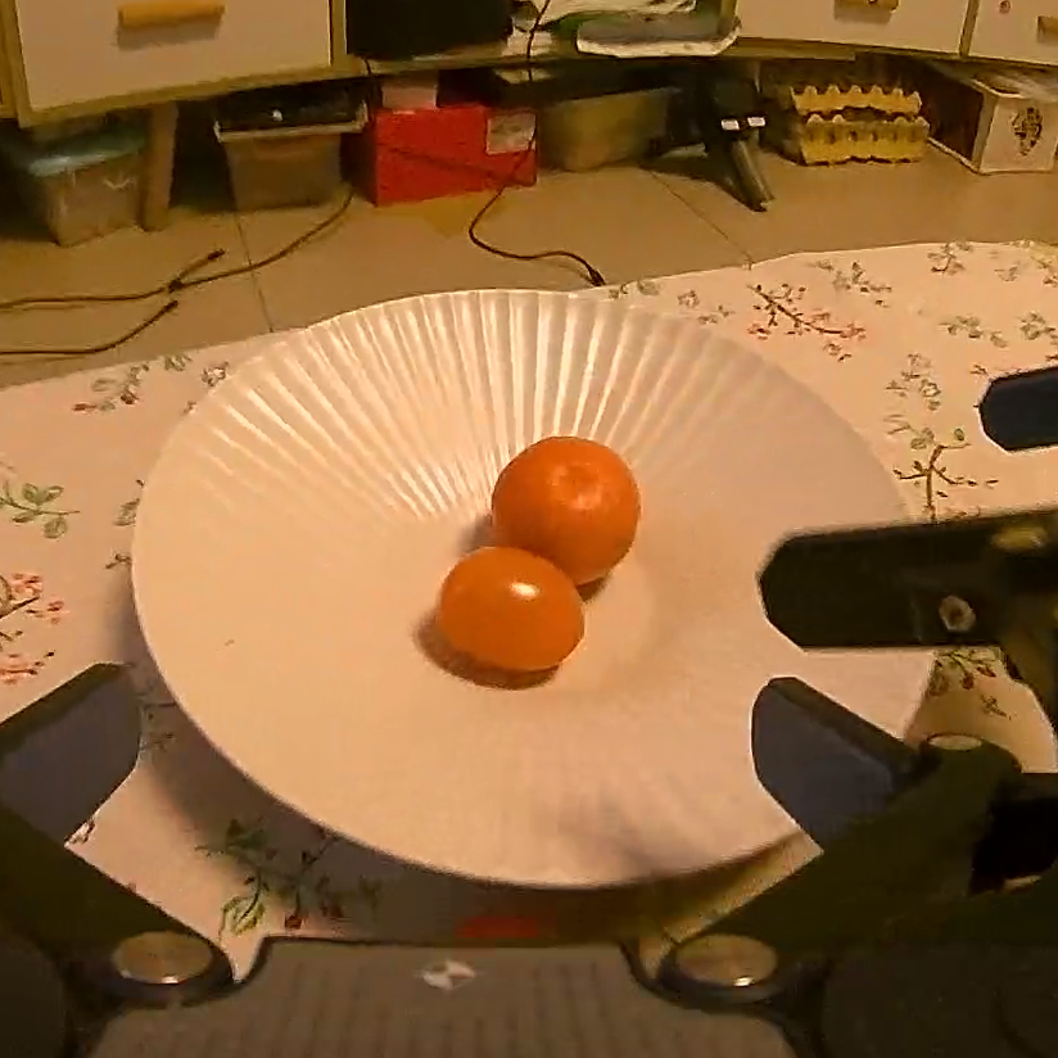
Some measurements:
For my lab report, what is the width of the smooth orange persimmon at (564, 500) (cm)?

3.9 centimeters

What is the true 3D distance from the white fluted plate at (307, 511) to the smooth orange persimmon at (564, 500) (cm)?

7.2 centimeters

